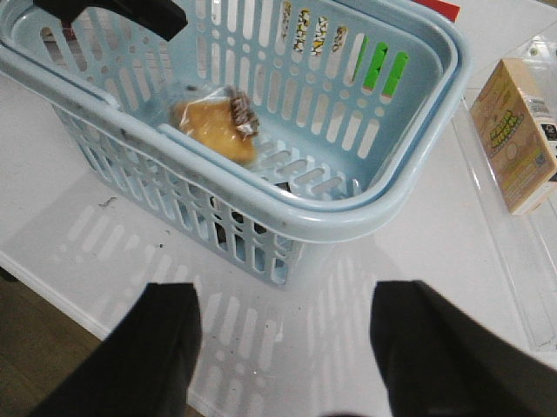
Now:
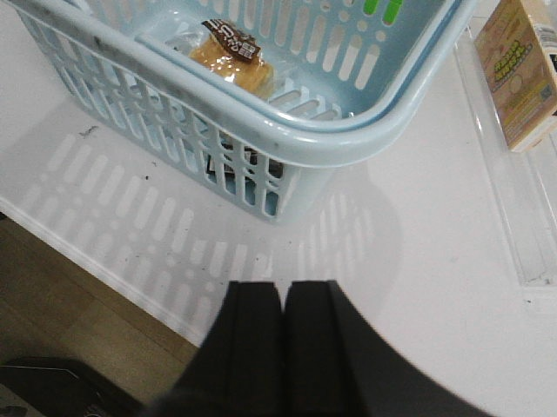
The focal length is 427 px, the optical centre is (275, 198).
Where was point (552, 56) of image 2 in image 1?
[543, 125]
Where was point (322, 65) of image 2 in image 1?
[326, 137]
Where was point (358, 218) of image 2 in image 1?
[365, 283]
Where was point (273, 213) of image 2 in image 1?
[282, 280]
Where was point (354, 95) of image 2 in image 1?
[357, 163]
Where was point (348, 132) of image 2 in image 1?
[351, 210]
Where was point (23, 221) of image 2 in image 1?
[42, 291]
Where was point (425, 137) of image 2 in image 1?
[427, 202]
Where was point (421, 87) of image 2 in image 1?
[417, 167]
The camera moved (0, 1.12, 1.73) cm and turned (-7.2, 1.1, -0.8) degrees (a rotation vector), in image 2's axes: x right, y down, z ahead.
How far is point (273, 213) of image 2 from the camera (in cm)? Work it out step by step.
Same point in image 1: (282, 280)
Lens distortion: small
Corrected for the turn = (282, 280) rotated by (7.2, -1.1, 0.8) degrees = (273, 225)
Parallax in y = 225 - 213 = 12 px
Pixels from centre = 225 - 198 = 27 px
Depth = (focal length * move down - pixels from centre * move ahead) / parallax = (427 * 1.12 - 27 * 1.73) / 12 = (478.24 - 46.71) / 12 = 431.53 / 12 = 36.0 cm
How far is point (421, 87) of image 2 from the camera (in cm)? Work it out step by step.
Same point in image 1: (417, 167)
Lens distortion: small
Corrected for the turn = (417, 167) rotated by (7.2, -1.1, 0.8) degrees = (411, 115)
Parallax in y = 115 - 87 = 28 px
Pixels from centre = 115 - 198 = -83 px
Depth = (focal length * move down - pixels from centre * move ahead) / parallax = (427 * 1.12 - (-83) * 1.73) / 28 = (478.24 - (-143.59)) / 28 = 621.83 / 28 = 22.2 cm
